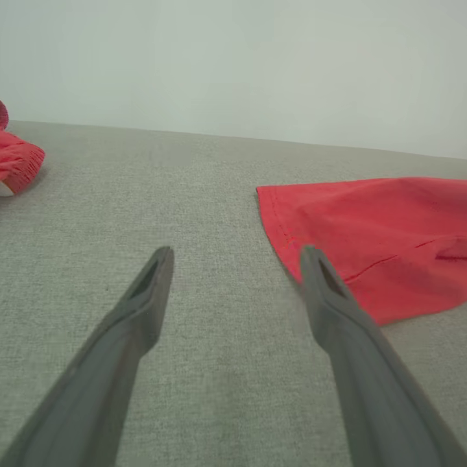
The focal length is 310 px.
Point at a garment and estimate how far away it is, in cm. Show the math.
Location: (423, 239)
Edge pixels: (436, 178), (460, 303)
Size in pixels = sqrt((460 - 436)**2 + (303 - 178)**2) = 127 px
Physical size ~ 9.8 cm
Distance from the camera = focal length * physical size / size in pixels = 310 * 9.8 / 127 = 23.9 cm
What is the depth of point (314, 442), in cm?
15.1
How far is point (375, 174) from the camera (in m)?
0.38
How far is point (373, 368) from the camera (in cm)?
6.5
